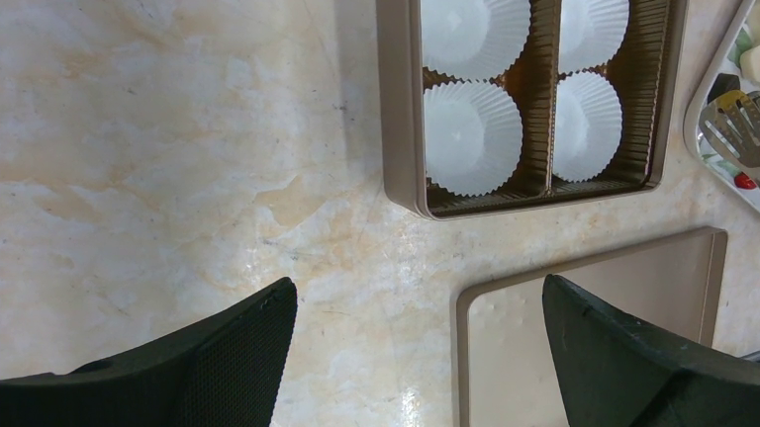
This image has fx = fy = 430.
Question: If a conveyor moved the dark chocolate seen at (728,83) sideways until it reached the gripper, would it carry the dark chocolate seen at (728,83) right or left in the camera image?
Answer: Left.

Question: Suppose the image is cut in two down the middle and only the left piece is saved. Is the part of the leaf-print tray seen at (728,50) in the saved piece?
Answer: No.

